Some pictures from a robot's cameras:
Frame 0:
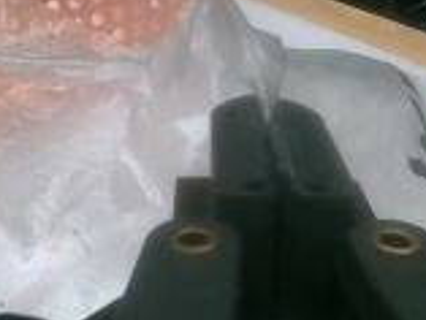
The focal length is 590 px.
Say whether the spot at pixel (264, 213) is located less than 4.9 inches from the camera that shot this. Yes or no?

Yes

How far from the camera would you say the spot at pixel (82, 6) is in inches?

14.0 inches or so.

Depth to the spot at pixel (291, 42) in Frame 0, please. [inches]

Depth: 18.6 inches.

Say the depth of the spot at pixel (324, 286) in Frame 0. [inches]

3.2 inches or so.

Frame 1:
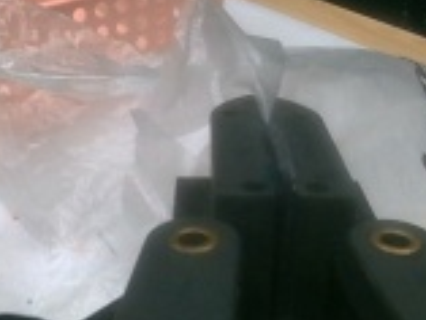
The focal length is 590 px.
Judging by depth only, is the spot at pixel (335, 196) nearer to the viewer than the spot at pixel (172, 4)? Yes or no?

Yes

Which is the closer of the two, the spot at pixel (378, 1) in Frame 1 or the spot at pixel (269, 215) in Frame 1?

It looks like the spot at pixel (269, 215) in Frame 1 is nearer.

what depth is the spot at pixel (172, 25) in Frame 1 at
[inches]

About 15.9 inches from the camera.

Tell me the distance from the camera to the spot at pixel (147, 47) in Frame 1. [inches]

Estimated at 15.8 inches.

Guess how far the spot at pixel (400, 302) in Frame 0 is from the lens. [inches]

Estimated at 2.4 inches.

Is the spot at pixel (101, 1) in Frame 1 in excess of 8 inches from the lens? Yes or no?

Yes

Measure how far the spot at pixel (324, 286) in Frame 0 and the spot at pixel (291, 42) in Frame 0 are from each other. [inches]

It comes to 16.1 inches.

